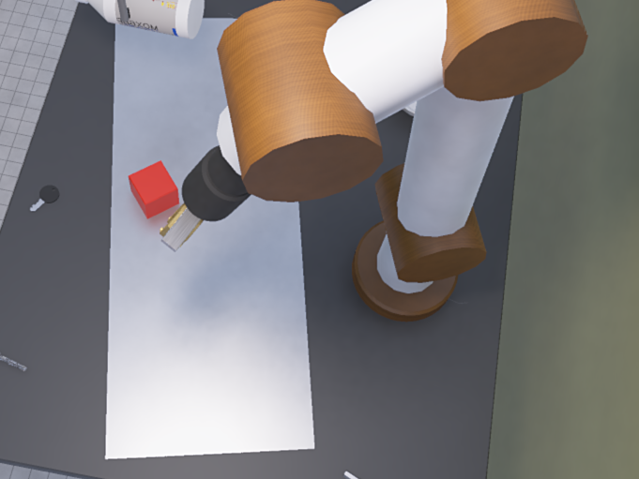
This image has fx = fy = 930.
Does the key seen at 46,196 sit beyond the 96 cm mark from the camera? yes
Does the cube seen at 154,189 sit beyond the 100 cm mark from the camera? yes
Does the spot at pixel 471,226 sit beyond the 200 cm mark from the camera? no
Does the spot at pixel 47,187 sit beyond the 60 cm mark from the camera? yes
